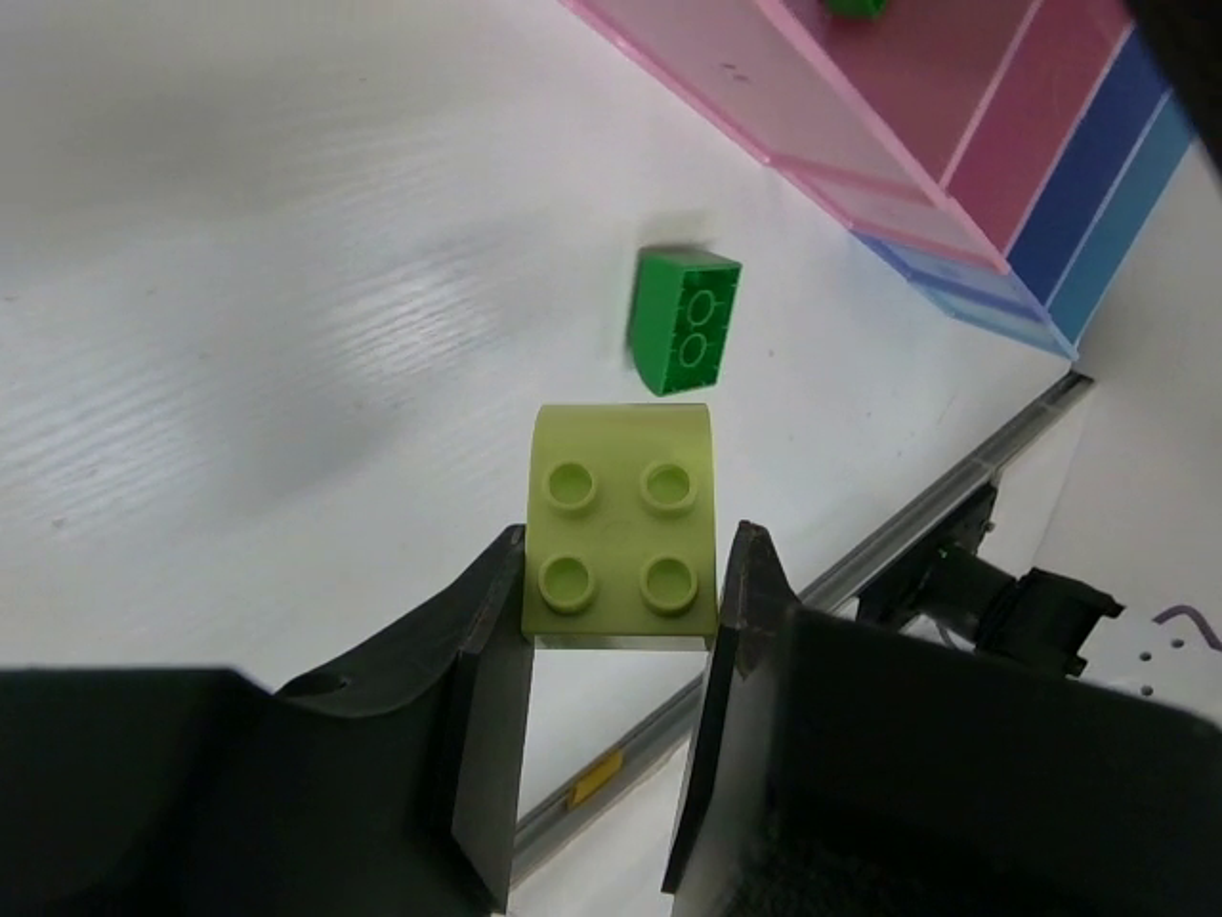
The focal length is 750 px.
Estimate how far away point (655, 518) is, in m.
0.13
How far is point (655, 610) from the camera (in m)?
0.12
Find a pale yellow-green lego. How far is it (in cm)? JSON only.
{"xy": [621, 530], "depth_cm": 12.6}
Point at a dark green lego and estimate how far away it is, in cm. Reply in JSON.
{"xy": [684, 285], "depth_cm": 26.4}
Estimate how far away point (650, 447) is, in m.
0.13
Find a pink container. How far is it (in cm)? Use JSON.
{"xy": [923, 119], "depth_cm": 24.7}
